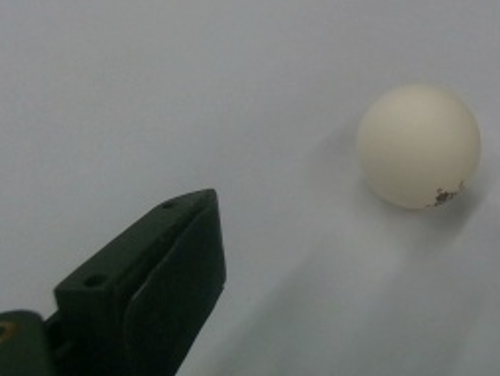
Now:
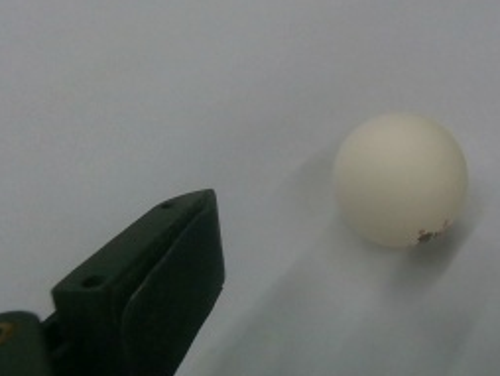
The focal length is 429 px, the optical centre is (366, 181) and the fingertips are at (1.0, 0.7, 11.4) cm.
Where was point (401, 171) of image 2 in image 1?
[421, 135]
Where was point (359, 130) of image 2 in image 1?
[380, 101]
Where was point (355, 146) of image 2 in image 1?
[378, 114]
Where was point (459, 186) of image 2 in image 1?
[474, 152]
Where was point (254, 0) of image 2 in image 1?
out of view
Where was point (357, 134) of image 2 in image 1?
[379, 104]
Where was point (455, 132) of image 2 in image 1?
[469, 105]
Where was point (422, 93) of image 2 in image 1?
[433, 78]
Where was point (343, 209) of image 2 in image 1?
[366, 175]
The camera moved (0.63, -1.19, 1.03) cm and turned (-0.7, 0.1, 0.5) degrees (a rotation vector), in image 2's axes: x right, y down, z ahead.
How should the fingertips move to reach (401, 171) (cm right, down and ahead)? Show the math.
In image 1: (421, 135)
Lens distortion: small
Without the rotation = (421, 135) rotated by (0.7, -0.1, -0.5) degrees = (420, 129)
Shift in y = 129 − 171 = -42 px
Pixels from centre = 129 − 181 = -52 px
Depth = (focal length × move down − pixels from centre × move ahead) / shift = (429 × (-1.19) − (-52) × 1.03) / (-42) = (-510.51 − (-53.56)) / (-42) = -456.95 / (-42) = 10.9 cm
Right of the camera = (x − centre x) × depth / focal length = (401 − 366) × 10.9 / 429 = 0.9 cm
Down from the camera = (y − centre y) × depth / focal length = (171 − 181) × 10.9 / 429 = -0.3 cm
From the fingertips = (right, down, depth) − fingertips = (0.9, -0.3, 10.9) − (1.0, 0.7, 11.4) = (-0.1, -1.0, -0.5) cm
Is that point where the fingertips would close? maybe
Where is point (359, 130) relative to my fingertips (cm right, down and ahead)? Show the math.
In image 1: (380, 101)
Lens distortion: small
Without the rotation = (380, 101) rotated by (0.7, -0.1, -0.5) degrees = (379, 95)
Shift in y = 95 − 130 = -35 px
Pixels from centre = 95 − 181 = -86 px
Depth = (focal length × move down − pixels from centre × move ahead) / shift = (429 × (-1.19) − (-86) × 1.03) / (-35) = (-510.51 − (-88.58)) / (-35) = -421.93 / (-35) = 12.1 cm
Right of the camera = (x − centre x) × depth / focal length = (359 − 366) × 12.1 / 429 = -0.2 cm
Down from the camera = (y − centre y) × depth / focal length = (130 − 181) × 12.1 / 429 = -1.4 cm
From the fingertips = (right, down, depth) − fingertips = (-0.2, -1.4, 12.1) − (1.0, 0.7, 11.4) = (-1.2, -2.1, 0.7) cm
Is that point where the fingertips would close? no
